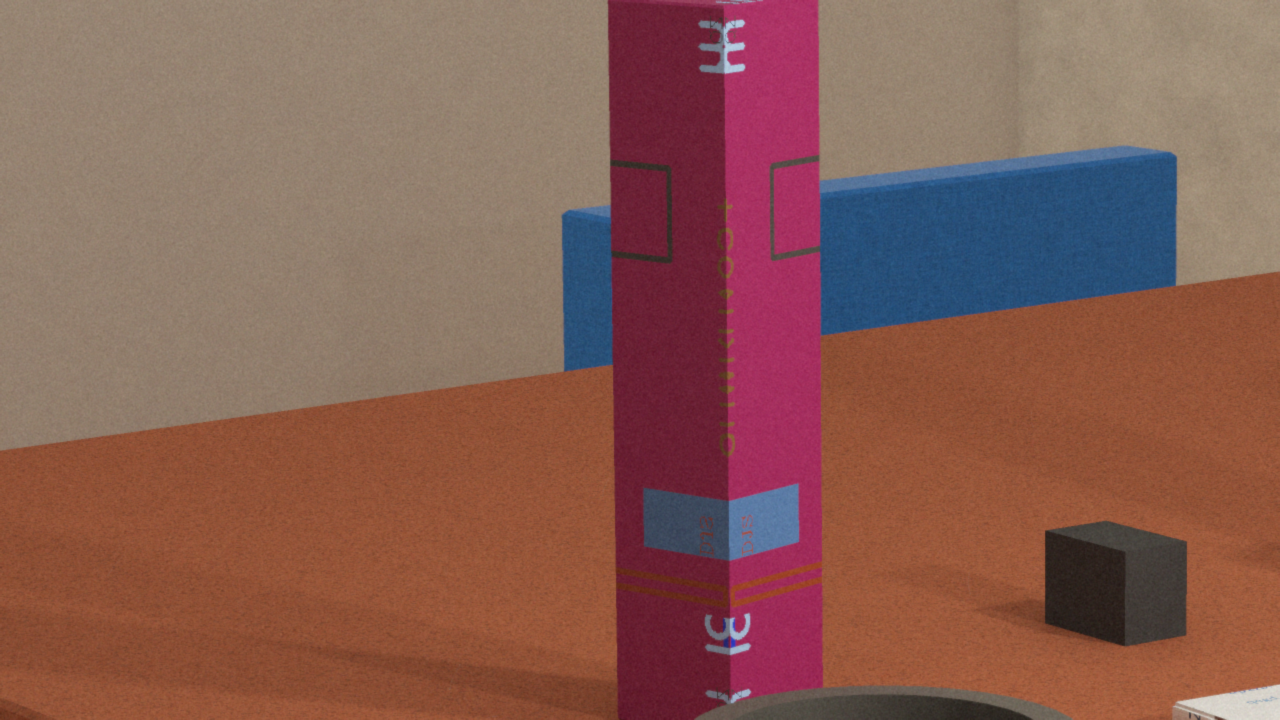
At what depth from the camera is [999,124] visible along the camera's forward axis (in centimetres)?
543.2

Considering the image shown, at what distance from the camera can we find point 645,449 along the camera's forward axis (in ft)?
4.268

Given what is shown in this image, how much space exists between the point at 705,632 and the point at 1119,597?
0.531 feet

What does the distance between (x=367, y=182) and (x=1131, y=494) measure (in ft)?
10.851

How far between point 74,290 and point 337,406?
2.918 meters

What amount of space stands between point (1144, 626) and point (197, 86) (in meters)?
3.409

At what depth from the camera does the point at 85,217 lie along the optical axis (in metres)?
4.681

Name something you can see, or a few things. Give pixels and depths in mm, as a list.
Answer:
- block (1116, 583): 1401 mm

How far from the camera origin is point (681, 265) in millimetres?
1283

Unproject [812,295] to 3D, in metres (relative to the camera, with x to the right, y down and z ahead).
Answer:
(0.047, -0.018, 1.303)

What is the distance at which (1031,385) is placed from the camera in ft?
5.989

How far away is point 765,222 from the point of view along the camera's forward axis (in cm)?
128.3

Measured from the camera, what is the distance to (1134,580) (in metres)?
1.399

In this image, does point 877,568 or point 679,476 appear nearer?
point 679,476

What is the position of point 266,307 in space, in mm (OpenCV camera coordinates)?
(-380, -53, 4829)

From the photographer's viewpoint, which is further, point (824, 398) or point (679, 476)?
point (824, 398)

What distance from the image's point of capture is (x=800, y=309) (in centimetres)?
129.9

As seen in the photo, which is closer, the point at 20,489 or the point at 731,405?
the point at 731,405
